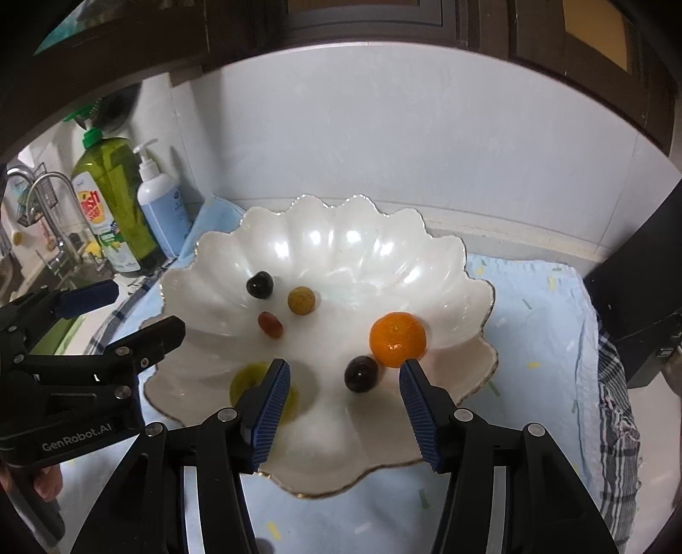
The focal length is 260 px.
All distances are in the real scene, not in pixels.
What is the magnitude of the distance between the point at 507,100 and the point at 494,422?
295mm

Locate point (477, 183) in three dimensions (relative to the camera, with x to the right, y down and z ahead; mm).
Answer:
(147, -122, 247)

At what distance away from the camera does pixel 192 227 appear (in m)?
0.323

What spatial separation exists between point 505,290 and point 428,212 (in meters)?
0.127

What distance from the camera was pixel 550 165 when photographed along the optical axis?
198mm

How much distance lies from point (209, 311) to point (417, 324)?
19.4cm

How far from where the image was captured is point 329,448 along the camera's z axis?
0.151 metres

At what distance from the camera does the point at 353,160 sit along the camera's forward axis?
0.261 m

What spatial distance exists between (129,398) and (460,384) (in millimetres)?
170

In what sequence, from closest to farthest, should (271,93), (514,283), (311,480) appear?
1. (311,480)
2. (271,93)
3. (514,283)

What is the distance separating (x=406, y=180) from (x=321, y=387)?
228 millimetres

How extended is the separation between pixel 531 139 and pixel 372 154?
178 mm

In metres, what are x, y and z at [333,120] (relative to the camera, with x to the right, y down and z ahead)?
(-0.012, -0.179, 0.230)

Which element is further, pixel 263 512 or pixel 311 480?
pixel 263 512

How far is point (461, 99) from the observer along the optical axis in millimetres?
183

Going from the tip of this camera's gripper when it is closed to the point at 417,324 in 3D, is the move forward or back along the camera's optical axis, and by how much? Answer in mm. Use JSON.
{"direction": "forward", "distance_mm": 62}

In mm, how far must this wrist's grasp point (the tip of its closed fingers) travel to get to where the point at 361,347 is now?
93

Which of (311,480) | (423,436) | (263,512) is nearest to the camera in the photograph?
(423,436)

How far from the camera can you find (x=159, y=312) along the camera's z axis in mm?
265

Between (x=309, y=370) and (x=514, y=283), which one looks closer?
(x=309, y=370)

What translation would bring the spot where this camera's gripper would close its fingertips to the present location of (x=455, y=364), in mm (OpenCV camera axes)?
(75, 12, 35)

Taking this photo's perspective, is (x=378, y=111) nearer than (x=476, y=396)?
No

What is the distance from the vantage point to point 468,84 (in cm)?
16.9

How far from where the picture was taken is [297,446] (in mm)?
154

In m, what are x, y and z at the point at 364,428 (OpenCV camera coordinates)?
(0.014, 0.093, 0.165)

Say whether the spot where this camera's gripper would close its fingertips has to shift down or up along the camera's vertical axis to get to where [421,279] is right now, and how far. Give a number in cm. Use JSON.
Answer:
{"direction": "up", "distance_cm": 5.0}

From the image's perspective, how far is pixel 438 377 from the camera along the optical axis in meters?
0.170
